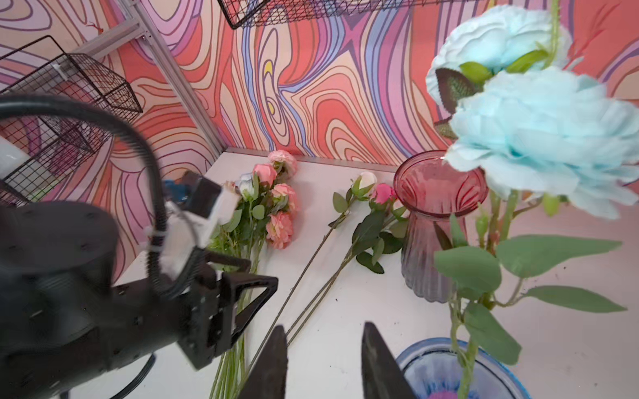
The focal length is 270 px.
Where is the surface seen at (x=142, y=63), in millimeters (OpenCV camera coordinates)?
(-453, -326, 678)

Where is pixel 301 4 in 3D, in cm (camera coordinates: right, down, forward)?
(-3.3, -34.1, 48.9)

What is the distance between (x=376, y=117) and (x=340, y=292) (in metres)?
0.350

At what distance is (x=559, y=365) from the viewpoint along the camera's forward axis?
0.359m

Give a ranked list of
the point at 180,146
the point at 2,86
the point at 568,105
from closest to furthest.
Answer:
1. the point at 568,105
2. the point at 2,86
3. the point at 180,146

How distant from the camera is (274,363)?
0.077 m

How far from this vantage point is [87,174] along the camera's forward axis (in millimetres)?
624

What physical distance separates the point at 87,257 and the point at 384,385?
16.8cm

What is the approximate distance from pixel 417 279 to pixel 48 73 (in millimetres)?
758

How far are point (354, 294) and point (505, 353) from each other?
1.120ft

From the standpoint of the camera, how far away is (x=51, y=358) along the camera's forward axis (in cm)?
17.6

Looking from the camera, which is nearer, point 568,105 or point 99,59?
point 568,105

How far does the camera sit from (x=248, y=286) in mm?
271

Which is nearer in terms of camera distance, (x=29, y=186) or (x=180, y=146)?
(x=29, y=186)

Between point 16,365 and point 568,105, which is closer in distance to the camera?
point 568,105

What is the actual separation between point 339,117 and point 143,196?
0.562 meters

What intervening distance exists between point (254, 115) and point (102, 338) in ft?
2.107

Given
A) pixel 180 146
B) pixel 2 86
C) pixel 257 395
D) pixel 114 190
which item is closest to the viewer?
pixel 257 395

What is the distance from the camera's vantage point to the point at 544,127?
0.103 meters

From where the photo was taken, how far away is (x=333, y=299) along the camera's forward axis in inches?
19.28

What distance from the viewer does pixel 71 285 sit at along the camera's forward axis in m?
0.147

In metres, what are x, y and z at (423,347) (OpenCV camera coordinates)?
(0.079, 0.105, 0.216)

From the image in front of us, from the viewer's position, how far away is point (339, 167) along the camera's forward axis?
693 millimetres
